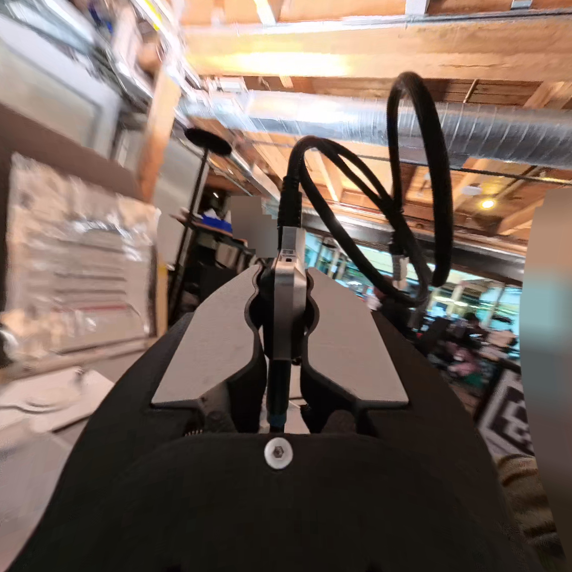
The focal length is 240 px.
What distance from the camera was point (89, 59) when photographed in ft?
8.911

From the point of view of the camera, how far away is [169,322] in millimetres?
2772

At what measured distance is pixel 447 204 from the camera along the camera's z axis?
0.107m

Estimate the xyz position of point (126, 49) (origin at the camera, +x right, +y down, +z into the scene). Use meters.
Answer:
(-1.617, -2.389, 2.445)

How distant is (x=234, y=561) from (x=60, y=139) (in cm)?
67.2

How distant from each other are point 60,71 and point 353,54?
334.8 cm

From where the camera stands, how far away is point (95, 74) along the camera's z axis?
3.016 m

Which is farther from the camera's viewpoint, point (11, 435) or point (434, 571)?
point (11, 435)

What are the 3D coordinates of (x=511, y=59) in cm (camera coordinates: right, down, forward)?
(153.1, -153.4, 163.8)

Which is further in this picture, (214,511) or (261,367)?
(261,367)

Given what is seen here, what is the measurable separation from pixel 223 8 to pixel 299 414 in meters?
3.615

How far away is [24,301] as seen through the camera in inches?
14.00

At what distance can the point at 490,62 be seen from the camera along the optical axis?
169.9 centimetres

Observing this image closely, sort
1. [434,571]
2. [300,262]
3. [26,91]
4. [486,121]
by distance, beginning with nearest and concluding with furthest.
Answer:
[434,571], [300,262], [486,121], [26,91]

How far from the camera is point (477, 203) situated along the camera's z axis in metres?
4.831

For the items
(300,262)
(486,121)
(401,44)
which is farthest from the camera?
(486,121)

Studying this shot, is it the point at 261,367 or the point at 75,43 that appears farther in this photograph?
the point at 75,43

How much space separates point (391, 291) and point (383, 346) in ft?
0.214

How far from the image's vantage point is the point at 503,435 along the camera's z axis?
0.718m

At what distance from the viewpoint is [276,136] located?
450.9cm

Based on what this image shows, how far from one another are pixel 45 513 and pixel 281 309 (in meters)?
0.077

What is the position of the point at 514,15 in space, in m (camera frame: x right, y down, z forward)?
(1.501, -1.777, 1.585)

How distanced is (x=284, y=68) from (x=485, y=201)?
14.861 ft
